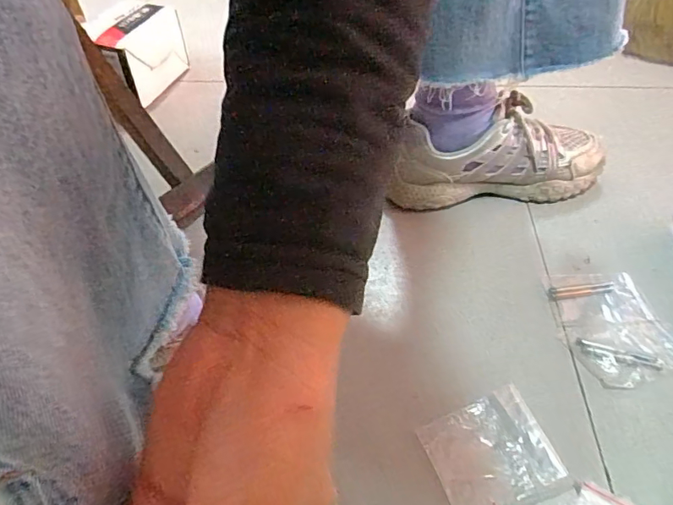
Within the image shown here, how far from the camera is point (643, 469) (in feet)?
1.05

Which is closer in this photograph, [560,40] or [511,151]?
[560,40]

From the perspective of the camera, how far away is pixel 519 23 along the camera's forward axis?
38.4 centimetres

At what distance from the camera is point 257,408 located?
13.6 centimetres

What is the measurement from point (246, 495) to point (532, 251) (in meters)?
0.41

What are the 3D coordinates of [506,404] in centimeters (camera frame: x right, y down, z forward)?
(12.6, 11.2, 34.6)

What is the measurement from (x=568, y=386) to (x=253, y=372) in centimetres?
31.4

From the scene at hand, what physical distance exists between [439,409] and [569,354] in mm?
125

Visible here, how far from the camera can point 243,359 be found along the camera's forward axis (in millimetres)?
142

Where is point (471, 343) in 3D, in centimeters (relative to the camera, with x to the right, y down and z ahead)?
(11.1, 7.5, 39.1)

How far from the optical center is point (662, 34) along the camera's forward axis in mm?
748

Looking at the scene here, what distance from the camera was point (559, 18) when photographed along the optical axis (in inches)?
14.90

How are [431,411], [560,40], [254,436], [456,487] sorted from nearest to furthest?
[254,436]
[456,487]
[431,411]
[560,40]

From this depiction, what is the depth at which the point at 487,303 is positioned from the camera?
1.398 feet

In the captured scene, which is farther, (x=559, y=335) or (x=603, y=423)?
(x=559, y=335)

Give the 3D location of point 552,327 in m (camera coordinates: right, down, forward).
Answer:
(0.186, 0.065, 0.404)

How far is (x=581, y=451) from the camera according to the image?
1.074 feet

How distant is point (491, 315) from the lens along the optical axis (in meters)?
0.41

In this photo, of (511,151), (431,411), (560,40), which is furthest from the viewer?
(511,151)

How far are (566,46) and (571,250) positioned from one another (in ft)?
0.61

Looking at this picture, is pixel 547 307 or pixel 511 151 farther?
pixel 511 151

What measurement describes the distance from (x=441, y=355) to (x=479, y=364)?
3.0cm

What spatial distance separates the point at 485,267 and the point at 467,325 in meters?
0.08
